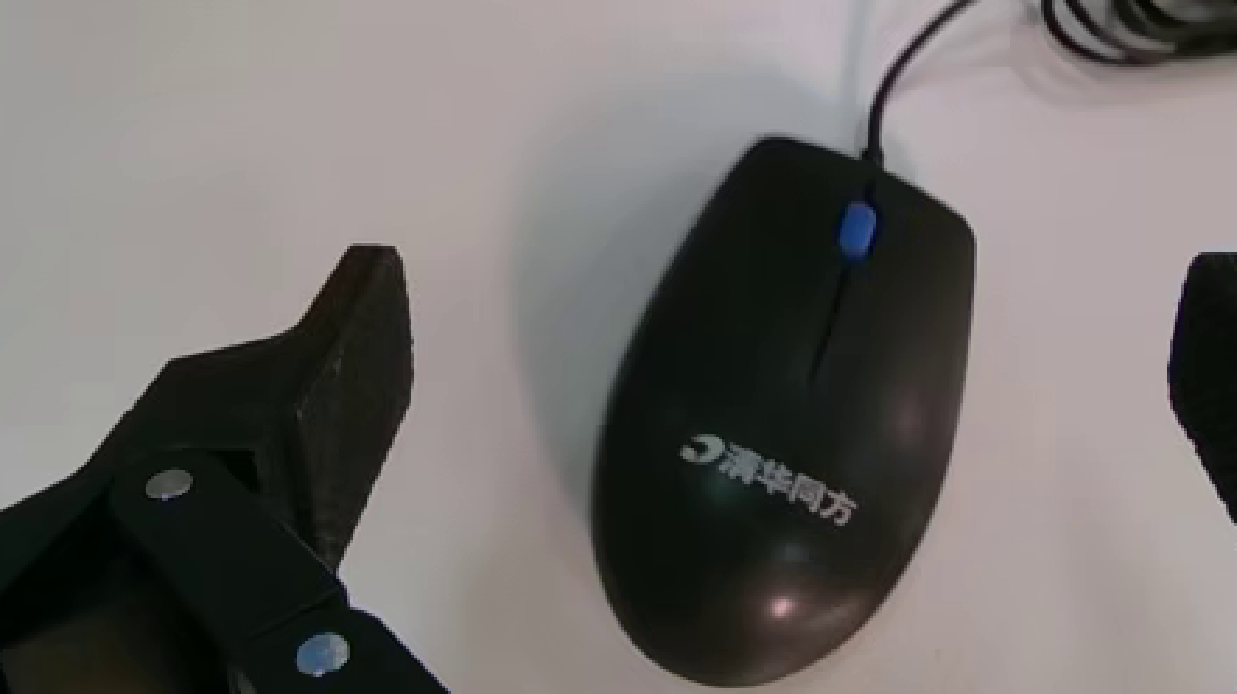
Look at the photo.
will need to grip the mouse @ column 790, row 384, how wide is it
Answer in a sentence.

It's about 5.8 centimeters across.

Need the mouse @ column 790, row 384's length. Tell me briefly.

9.8 centimeters, roughly.

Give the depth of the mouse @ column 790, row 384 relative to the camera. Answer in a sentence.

It's roughly 20.1 centimeters from the lens.

